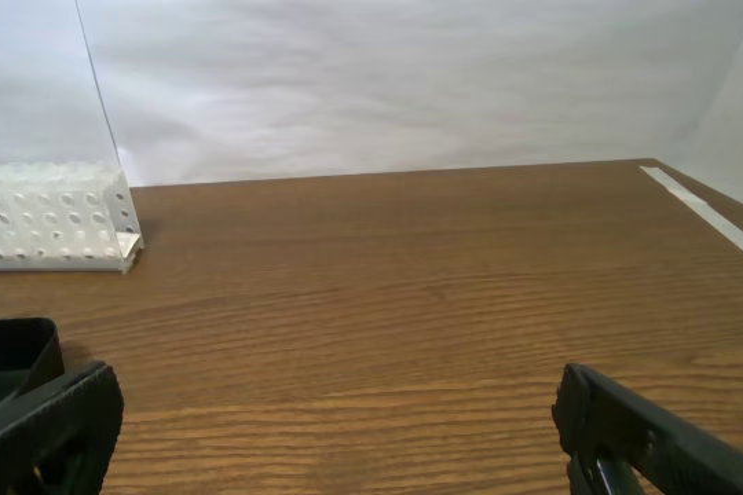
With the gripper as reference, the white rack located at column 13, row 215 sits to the left.
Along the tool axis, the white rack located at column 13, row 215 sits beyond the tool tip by 0.28 meters.
